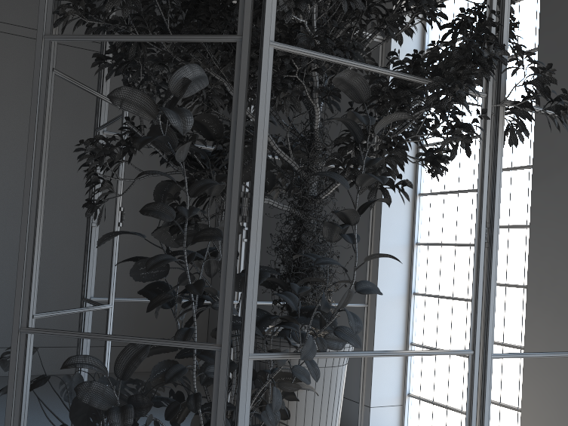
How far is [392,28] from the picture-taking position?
11.0 ft

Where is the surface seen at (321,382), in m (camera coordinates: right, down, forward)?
(0.19, 0.85, 3.31)

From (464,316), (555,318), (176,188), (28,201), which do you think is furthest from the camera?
(464,316)

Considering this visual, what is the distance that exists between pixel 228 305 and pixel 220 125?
130 cm

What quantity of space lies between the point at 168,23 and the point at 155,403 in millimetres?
1804

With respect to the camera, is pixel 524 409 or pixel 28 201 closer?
pixel 28 201

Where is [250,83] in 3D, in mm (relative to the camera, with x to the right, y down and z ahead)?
(-146, -572, 2967)

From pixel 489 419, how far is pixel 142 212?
173cm

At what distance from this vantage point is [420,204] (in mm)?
5655

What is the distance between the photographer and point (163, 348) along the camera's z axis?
11.8 feet

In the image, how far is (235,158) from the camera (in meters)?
2.36

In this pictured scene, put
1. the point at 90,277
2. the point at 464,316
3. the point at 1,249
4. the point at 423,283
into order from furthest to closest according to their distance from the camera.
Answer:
the point at 1,249
the point at 423,283
the point at 464,316
the point at 90,277

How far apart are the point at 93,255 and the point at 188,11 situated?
196 centimetres

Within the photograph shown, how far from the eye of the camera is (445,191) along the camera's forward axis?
17.7 feet

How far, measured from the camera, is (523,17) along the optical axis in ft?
15.9

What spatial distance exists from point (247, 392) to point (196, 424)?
861 mm

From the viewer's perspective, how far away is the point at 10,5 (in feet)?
24.7

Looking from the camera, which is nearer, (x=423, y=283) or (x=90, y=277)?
(x=90, y=277)

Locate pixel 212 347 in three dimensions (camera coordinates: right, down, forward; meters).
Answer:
(-0.25, 0.47, 2.33)

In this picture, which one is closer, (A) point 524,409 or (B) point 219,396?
(B) point 219,396

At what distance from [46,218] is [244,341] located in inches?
232

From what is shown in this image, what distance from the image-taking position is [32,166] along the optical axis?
2516mm

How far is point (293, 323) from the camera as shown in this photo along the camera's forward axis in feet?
9.71
